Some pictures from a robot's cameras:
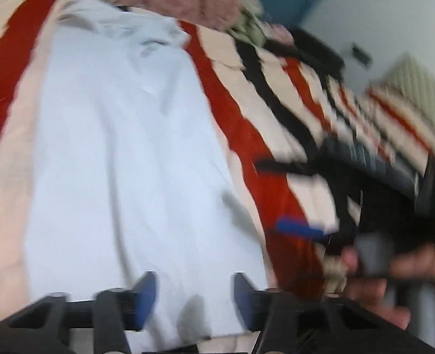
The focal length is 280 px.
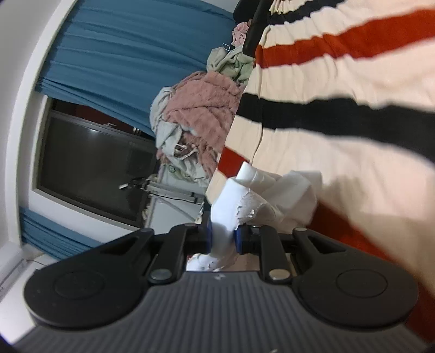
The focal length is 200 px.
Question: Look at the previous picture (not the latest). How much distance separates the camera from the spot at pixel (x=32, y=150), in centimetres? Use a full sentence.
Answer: The spot at pixel (x=32, y=150) lies at roughly 23.1 centimeters from the camera.

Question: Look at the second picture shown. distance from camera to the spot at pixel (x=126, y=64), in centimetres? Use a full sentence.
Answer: The range from the camera to the spot at pixel (x=126, y=64) is 153.3 centimeters.

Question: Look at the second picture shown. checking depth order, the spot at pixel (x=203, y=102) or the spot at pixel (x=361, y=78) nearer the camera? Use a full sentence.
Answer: When the spot at pixel (x=203, y=102) and the spot at pixel (x=361, y=78) are compared by distance to the camera, the closer is the spot at pixel (x=361, y=78).

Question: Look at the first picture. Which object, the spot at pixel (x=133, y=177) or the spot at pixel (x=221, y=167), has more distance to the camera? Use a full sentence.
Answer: Given the spot at pixel (x=133, y=177) and the spot at pixel (x=221, y=167), the farther one from the lens is the spot at pixel (x=221, y=167).

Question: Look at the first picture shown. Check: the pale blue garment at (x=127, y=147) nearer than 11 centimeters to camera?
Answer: nope

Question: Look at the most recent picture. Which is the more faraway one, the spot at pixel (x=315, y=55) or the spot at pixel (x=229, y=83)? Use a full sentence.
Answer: Between the spot at pixel (x=229, y=83) and the spot at pixel (x=315, y=55), the one that lies farther from the camera is the spot at pixel (x=229, y=83).

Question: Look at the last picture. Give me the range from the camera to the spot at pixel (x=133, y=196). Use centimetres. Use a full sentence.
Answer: The image puts the spot at pixel (x=133, y=196) at a depth of 195.2 centimeters.

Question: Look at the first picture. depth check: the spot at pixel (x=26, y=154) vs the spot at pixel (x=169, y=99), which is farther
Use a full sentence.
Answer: Ranking the spot at pixel (x=26, y=154) and the spot at pixel (x=169, y=99) by depth, the farther comes out as the spot at pixel (x=169, y=99).

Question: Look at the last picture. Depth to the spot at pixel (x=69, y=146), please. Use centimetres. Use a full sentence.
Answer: Looking through the camera, the spot at pixel (x=69, y=146) is about 169.8 centimeters away.

